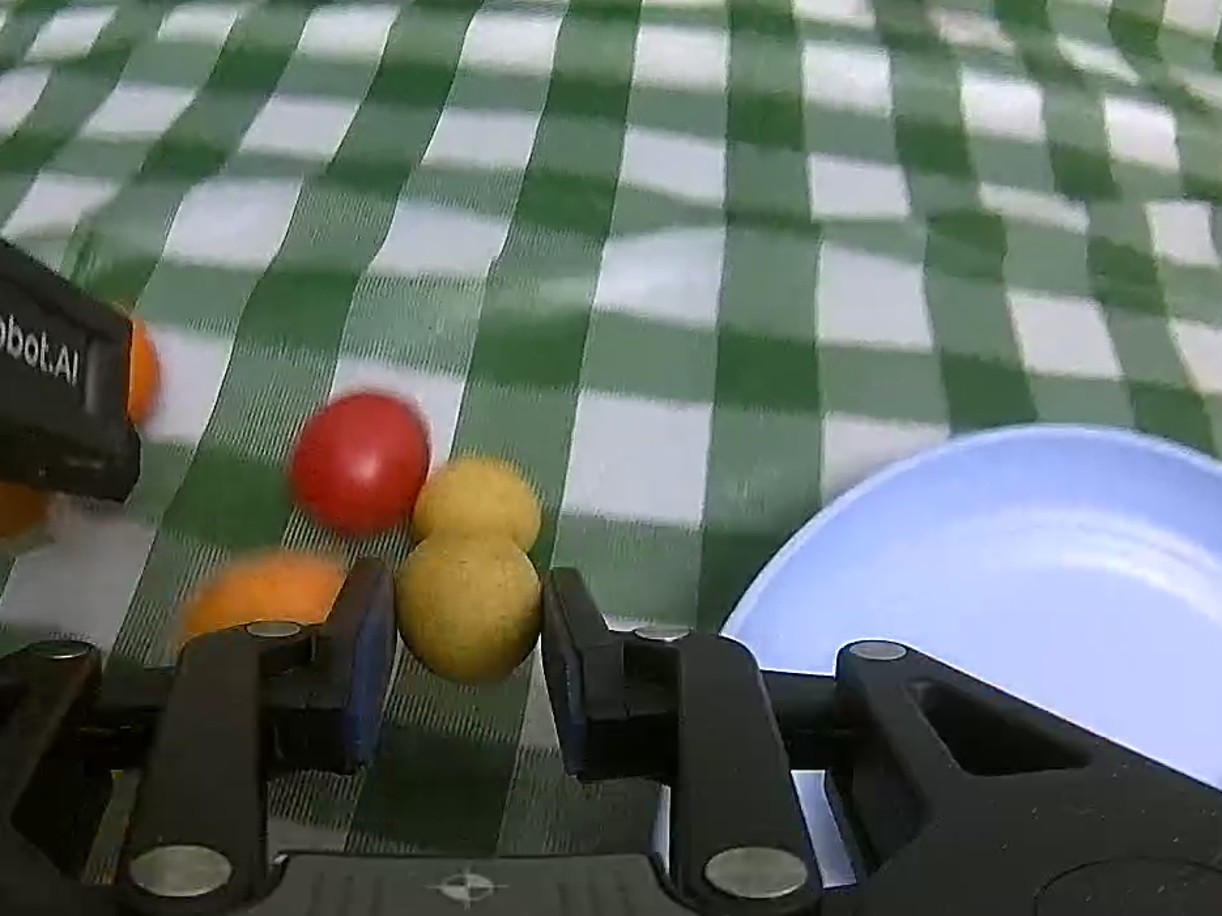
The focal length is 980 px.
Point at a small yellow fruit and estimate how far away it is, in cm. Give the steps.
Pixel: (467, 588)
Opposite edges: (468, 533), (468, 682)
Span in pixels = 682 - 533 = 149 px
True span ~ 2.1 cm
Depth = focal length * true span / span in pixels = 980 * 2.1 / 149 = 13.8 cm
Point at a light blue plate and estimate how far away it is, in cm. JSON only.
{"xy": [1106, 576], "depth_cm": 18.2}
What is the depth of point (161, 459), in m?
0.22
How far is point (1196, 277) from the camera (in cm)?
24.9
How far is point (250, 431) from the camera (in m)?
0.23
